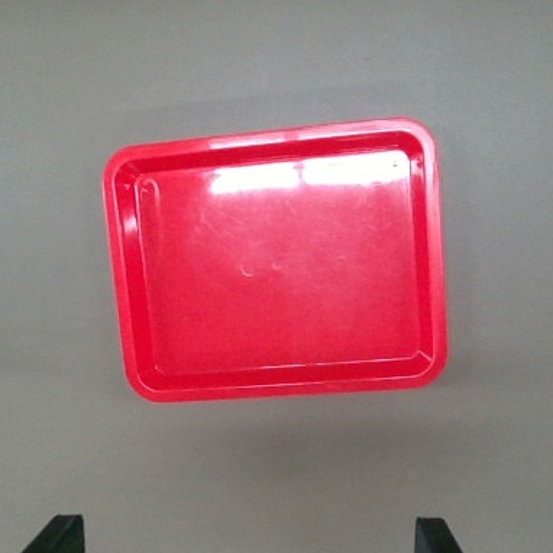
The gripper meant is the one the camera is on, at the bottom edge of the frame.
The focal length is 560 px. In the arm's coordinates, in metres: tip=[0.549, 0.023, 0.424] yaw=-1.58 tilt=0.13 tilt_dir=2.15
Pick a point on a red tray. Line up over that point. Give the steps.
Red tray: at (277, 254)
Spot straight below the gripper: (321, 311)
Error right in the picture ≈ -0.045 m
Error up in the picture ≈ 0.060 m
Picture right, in the arm's axes = (cos(yaw), sin(yaw)) = (cos(-1.58), sin(-1.58)) = (-0.009, -1.000)
Picture up, in the arm's axes = (-sin(yaw), cos(yaw)) = (1.000, -0.009)
Move = error right · picture right + error up · picture up = -0.045 · (-0.009, -1.000) + 0.060 · (1.000, -0.009) = (0.060, 0.044) m
New position = tip + move = (0.549, 0.023) + (0.060, 0.044) = (0.609, 0.067) m
Distance to move = √(0.060² + 0.044²) = 0.074 m
Lined up to begin with (within 0.02 m)? 0.074 ≥ 0.02, so no
